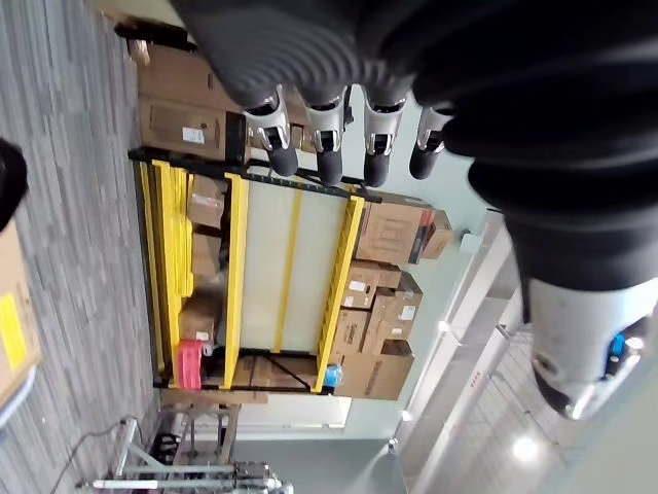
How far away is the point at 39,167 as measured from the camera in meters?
0.994

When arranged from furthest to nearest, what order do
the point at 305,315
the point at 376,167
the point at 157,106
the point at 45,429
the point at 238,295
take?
the point at 305,315, the point at 238,295, the point at 157,106, the point at 45,429, the point at 376,167

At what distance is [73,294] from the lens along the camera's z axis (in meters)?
1.246

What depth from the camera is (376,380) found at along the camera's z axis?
2699mm

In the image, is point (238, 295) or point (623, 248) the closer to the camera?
point (623, 248)

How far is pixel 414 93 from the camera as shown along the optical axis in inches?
2.85

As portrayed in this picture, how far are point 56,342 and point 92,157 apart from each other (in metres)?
0.714

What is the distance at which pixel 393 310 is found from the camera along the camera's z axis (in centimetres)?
229.3

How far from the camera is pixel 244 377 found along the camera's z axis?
2.536 m

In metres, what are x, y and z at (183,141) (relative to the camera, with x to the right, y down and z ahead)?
(-0.762, -0.611, 1.598)

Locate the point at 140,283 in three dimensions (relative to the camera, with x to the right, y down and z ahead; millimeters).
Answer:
(-1122, 115, 1830)

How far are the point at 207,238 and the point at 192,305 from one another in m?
0.573

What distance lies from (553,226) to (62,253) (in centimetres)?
148.8

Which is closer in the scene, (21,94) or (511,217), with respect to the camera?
(511,217)

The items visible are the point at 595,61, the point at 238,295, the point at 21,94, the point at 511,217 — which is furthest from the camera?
the point at 238,295

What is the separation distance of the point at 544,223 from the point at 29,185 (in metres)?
1.337

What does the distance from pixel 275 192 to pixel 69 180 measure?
1.085 metres

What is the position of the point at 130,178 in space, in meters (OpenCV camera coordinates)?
(-1.006, -0.415, 1.560)

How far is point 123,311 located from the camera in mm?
1678

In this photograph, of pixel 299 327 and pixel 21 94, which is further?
pixel 299 327

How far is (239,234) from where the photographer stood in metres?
1.843

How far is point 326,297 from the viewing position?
8.163 ft

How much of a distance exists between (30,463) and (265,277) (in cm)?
149.5
